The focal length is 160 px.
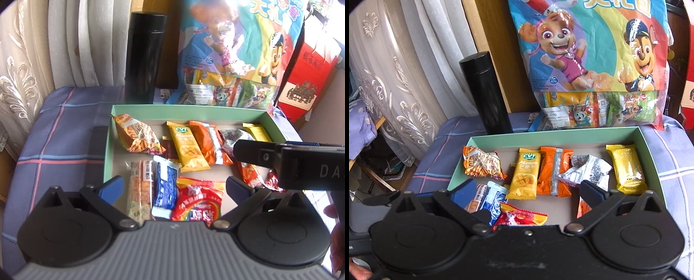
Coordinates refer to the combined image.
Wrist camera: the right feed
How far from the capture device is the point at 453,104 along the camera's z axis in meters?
0.519

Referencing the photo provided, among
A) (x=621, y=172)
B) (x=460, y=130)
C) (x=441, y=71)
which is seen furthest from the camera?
(x=460, y=130)

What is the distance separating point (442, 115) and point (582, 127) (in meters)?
0.505

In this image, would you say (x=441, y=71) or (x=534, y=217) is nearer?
(x=534, y=217)

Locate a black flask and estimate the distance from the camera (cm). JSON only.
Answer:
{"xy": [487, 94], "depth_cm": 30.8}

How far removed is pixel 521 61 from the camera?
1.233 feet

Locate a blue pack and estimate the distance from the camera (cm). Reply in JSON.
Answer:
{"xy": [494, 198], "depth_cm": 26.9}

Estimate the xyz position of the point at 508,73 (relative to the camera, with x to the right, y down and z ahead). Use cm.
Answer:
(-5.3, -19.1, 41.3)

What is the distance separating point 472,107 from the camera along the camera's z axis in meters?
0.506

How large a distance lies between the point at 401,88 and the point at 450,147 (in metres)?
0.284

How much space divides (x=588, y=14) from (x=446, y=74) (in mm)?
393

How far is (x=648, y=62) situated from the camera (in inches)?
9.38

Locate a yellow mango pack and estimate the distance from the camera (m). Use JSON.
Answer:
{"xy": [524, 174], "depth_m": 0.295}

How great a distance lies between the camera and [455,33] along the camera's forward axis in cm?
30.3

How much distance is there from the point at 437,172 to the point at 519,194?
26.3 centimetres

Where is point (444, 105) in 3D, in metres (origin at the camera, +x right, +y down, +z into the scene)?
(-0.302, -0.135, 0.520)

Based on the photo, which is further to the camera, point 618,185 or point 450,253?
point 618,185

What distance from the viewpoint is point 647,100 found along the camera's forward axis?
27.6 centimetres

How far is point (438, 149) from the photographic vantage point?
17.94 inches

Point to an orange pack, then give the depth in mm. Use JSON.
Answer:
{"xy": [554, 170], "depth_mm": 288}

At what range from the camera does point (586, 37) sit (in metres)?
0.245

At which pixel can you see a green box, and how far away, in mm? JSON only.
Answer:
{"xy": [648, 156], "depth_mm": 225}

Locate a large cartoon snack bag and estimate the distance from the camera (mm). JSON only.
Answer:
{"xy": [592, 65], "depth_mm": 266}
